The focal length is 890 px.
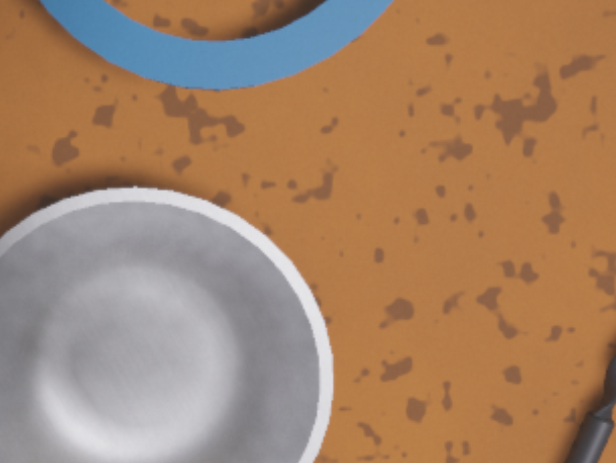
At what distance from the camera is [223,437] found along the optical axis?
0.743 feet

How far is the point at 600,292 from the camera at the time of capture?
238 millimetres

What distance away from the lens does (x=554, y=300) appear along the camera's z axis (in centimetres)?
23.7

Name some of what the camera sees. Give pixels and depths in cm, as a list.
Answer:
- bowl (136,377): 22.4 cm

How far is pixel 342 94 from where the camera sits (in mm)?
223

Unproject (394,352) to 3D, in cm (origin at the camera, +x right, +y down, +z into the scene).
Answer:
(2.2, 3.2, 23.4)

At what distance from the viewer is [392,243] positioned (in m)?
0.23

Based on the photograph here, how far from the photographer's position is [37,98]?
0.704ft

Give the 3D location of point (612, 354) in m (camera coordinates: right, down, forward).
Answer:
(0.078, 0.032, 0.241)

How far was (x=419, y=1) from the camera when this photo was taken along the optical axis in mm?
222

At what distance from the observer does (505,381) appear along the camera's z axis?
0.24 metres
